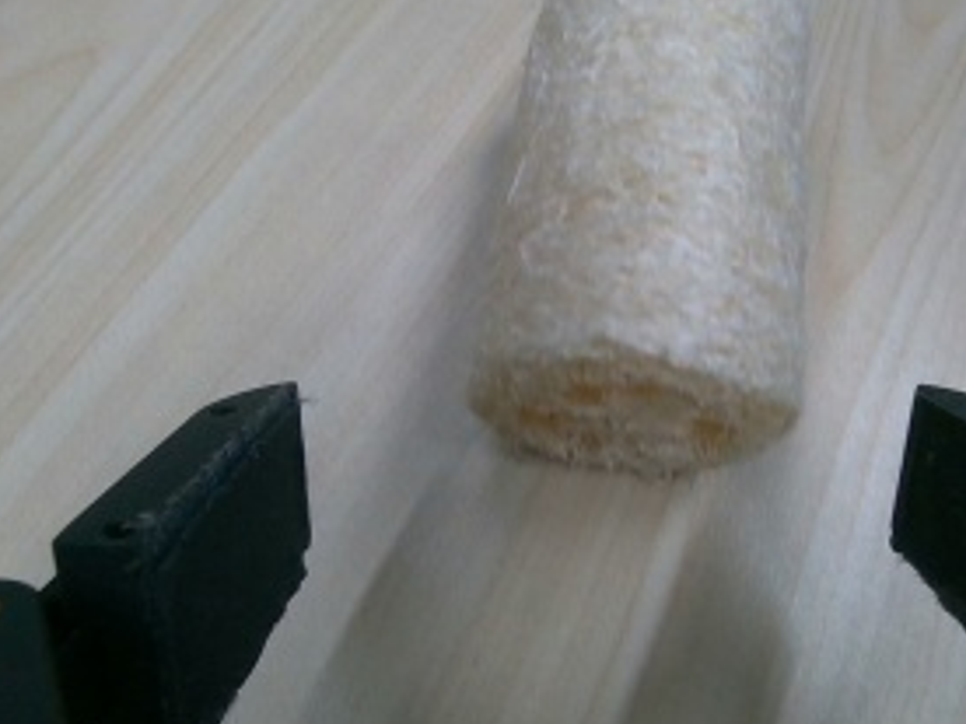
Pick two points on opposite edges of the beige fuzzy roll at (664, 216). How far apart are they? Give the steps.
Actual size ≈ 4.3 cm
Edges: (502, 216), (803, 216)
Apparent size = 803 - 502 = 301 px
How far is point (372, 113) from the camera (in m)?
0.16
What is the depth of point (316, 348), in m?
0.14
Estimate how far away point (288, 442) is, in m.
0.09
